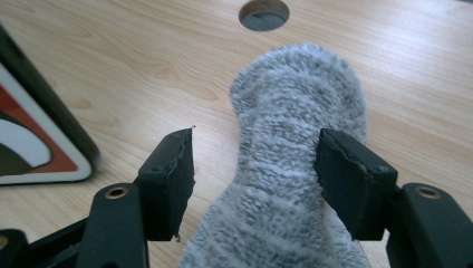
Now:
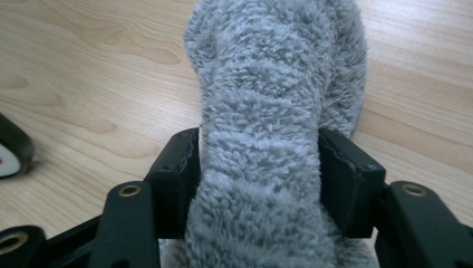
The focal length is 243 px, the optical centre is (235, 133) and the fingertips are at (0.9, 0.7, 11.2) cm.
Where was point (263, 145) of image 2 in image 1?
[288, 174]
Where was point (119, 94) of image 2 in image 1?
[167, 121]
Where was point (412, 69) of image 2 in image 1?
[404, 121]
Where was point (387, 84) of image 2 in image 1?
[384, 132]
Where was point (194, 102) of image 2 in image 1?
[229, 133]
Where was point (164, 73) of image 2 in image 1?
[205, 107]
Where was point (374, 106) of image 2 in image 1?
[374, 148]
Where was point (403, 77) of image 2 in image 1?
[397, 127]
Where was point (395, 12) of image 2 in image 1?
[392, 73]
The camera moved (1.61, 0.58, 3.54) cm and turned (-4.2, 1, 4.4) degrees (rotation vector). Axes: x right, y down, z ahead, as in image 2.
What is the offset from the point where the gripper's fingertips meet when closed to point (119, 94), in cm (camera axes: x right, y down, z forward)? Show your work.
Match in image 1: (167, 121)
Lens distortion: small
Without the rotation = (167, 121) rotated by (4.2, -1, -4.4) degrees = (161, 108)
Parallax in x = 161 - 119 = 42 px
Pixels from centre = 161 - 235 = -74 px
Depth = (focal length * move right - pixels from centre * move ahead) / parallax = (243 * 1.61 - (-74) * 3.54) / 42 = (391.23 - (-261.96)) / 42 = 653.19 / 42 = 15.6 cm
Right of the camera = (x - centre x) * depth / focal length = (119 - 235) * 15.6 / 243 = -7.4 cm
Down from the camera = (y - centre y) * depth / focal length = (94 - 133) * 15.6 / 243 = -2.5 cm
Offset = (right, down, depth) - fingertips = (-7.4, -2.5, 15.6) - (0.9, 0.7, 11.2) = (-8.3, -3.2, 4.4) cm
Would closing now pinch that exact spot? no
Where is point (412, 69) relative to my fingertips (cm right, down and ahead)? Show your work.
Match in image 1: (404, 121)
Lens distortion: small
Without the rotation = (404, 121) rotated by (4.2, -1, -4.4) degrees = (397, 91)
Parallax in y = 91 - 69 = 22 px
Pixels from centre = 91 - 133 = -42 px
Depth = (focal length * move down - pixels from centre * move ahead) / parallax = (243 * 0.58 - (-42) * 3.54) / 22 = (140.94 - (-148.68)) / 22 = 289.62 / 22 = 13.2 cm
Right of the camera = (x - centre x) * depth / focal length = (412 - 235) * 13.2 / 243 = 9.6 cm
Down from the camera = (y - centre y) * depth / focal length = (69 - 133) * 13.2 / 243 = -3.5 cm
Offset = (right, down, depth) - fingertips = (9.6, -3.5, 13.2) - (0.9, 0.7, 11.2) = (8.7, -4.2, 2.0) cm
Would closing now pinch that exact spot? no
